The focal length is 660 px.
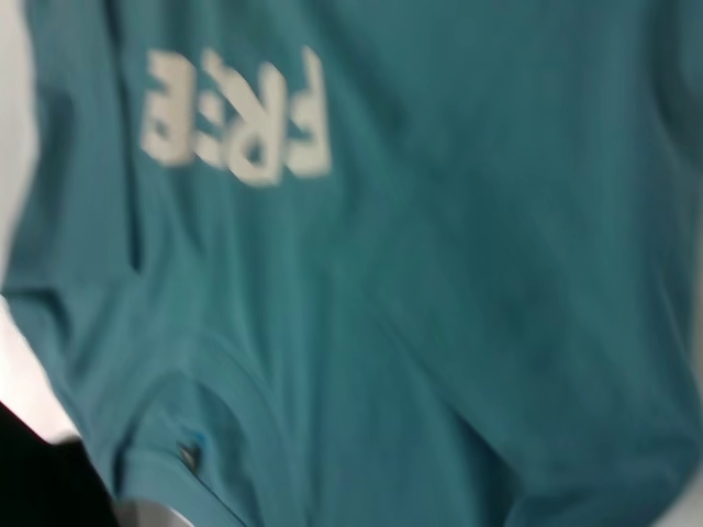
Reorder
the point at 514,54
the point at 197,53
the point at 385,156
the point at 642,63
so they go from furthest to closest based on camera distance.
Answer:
the point at 197,53
the point at 385,156
the point at 514,54
the point at 642,63

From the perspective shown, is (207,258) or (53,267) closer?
(207,258)

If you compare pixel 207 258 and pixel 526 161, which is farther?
pixel 207 258

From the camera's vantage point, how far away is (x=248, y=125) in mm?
321

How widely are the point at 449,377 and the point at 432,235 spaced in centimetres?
5.2

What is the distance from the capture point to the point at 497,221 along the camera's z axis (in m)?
0.23

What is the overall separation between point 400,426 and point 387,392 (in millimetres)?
14

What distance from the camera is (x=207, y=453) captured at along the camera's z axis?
341 millimetres

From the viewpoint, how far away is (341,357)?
278 mm

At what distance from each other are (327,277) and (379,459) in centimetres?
7.7

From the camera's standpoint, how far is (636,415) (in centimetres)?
20.7

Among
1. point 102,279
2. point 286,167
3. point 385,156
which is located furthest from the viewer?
point 102,279

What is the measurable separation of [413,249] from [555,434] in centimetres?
8.2

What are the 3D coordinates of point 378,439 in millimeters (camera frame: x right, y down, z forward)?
(8, 69, 265)

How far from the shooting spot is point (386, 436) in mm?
262

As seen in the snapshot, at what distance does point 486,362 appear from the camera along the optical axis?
0.23 m

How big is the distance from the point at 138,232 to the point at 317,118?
16.0 centimetres

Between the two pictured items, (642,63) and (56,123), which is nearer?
(642,63)

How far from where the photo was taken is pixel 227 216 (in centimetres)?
33.2

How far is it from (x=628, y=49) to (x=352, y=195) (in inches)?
4.62

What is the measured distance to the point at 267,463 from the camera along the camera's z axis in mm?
309

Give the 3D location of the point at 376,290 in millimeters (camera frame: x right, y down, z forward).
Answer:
(7, 10, 266)

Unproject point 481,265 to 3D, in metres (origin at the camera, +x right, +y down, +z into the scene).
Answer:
(0.043, -0.001, 0.233)
